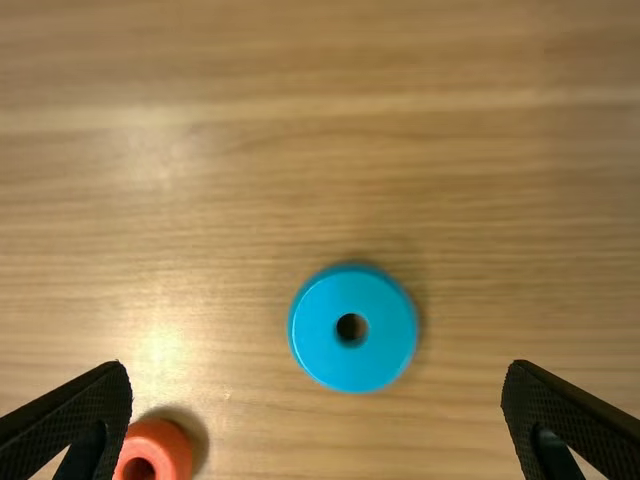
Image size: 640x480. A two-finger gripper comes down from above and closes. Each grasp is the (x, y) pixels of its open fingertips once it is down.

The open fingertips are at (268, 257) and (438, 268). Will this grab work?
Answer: No

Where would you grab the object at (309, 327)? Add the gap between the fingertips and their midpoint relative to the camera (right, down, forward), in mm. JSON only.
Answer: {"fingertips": [[271, 321], [435, 325]], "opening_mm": 80, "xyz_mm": [19, 40, 191]}

